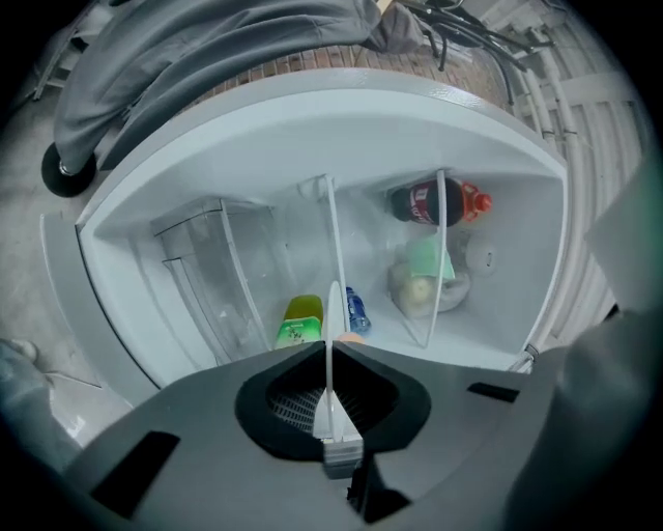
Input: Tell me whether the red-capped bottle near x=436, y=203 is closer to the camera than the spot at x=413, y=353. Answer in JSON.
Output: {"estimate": true}
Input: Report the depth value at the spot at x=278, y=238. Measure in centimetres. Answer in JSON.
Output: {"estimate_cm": 50.6}
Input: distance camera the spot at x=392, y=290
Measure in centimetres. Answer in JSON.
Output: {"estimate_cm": 55.6}
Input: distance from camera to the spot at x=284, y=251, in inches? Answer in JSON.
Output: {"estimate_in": 20.7}
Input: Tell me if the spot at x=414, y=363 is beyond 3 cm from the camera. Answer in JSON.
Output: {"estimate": true}
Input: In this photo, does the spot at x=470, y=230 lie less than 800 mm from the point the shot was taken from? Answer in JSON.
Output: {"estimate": true}
